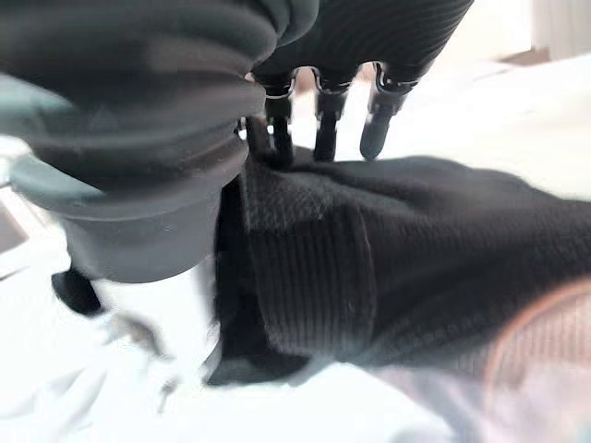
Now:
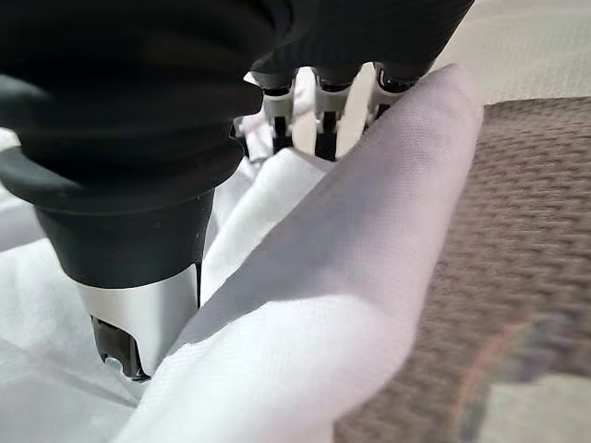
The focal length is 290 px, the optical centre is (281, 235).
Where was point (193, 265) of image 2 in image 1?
on the gripper
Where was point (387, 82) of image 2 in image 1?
on the gripper
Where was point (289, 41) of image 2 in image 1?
on the gripper
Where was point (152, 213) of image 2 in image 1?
on the gripper
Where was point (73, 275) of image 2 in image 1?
on the gripper
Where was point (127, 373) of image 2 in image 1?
on the gripper
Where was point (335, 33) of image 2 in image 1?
on the gripper
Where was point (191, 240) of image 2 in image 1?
on the gripper
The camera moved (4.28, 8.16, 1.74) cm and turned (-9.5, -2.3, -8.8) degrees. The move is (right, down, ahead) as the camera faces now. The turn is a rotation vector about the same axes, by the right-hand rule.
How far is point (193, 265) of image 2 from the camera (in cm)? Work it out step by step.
Match in image 1: it moves with the camera, so can't triangulate
Estimated depth ≈ 7.3 cm
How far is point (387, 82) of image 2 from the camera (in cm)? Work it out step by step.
Match in image 1: it moves with the camera, so can't triangulate
Estimated depth ≈ 11.7 cm
